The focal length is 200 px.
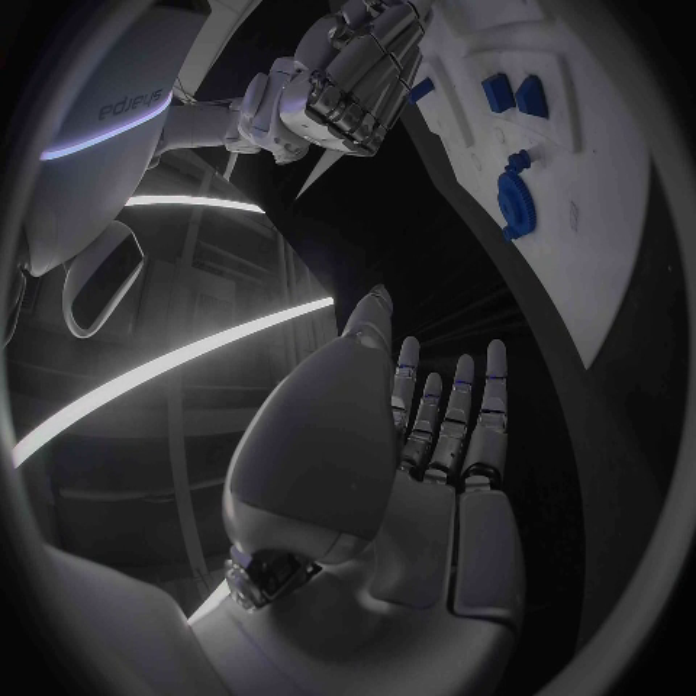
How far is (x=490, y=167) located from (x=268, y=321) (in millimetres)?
1978

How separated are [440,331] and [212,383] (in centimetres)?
233.4

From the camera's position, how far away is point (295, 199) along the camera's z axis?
1.33m

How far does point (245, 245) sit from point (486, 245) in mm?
3336

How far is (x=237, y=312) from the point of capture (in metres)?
2.46

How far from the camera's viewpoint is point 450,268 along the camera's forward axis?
1.17 m

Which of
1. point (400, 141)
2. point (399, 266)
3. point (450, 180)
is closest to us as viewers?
point (450, 180)

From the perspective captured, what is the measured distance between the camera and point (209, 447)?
1.75 m

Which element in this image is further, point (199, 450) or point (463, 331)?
point (199, 450)

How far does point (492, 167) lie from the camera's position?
6.16 inches

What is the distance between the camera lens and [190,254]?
160.7cm

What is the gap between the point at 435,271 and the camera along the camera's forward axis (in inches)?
48.73

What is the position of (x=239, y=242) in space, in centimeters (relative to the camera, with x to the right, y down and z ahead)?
(-176.3, -137.1, 265.1)

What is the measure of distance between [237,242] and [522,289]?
3396 mm

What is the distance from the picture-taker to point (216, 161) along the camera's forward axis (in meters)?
0.99

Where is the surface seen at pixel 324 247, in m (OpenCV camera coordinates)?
(-0.232, -0.710, 1.588)

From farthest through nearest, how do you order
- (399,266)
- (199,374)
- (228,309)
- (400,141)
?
(228,309), (199,374), (399,266), (400,141)

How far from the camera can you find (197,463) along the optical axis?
159.8 centimetres

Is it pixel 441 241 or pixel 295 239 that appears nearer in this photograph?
pixel 441 241

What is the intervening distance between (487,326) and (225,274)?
302.8 centimetres

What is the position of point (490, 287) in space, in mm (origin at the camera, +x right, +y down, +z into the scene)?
(865, -313, 1017)

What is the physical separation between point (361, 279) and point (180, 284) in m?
1.85

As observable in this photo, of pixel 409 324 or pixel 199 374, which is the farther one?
pixel 199 374
